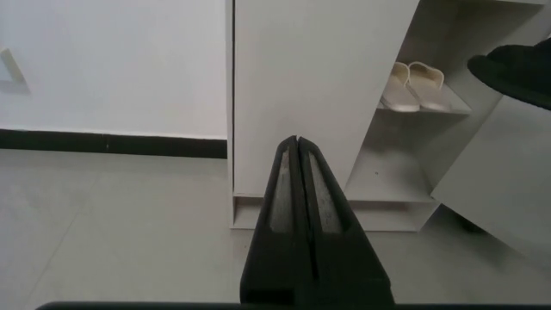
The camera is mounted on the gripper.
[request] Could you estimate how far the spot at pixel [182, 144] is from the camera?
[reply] That's 35.0 in.
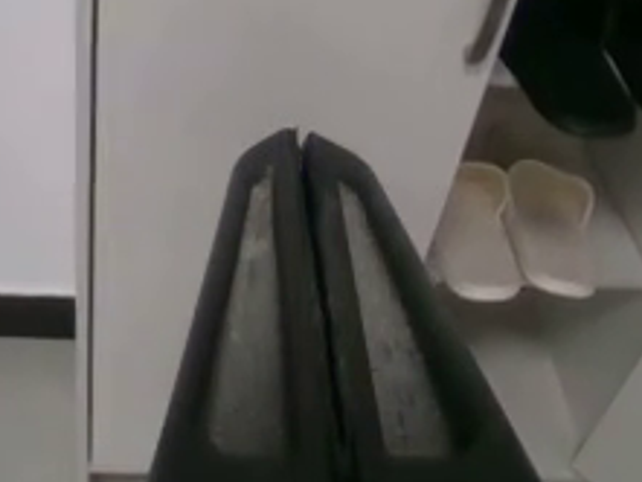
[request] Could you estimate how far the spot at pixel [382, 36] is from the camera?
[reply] That's 22.7 in.
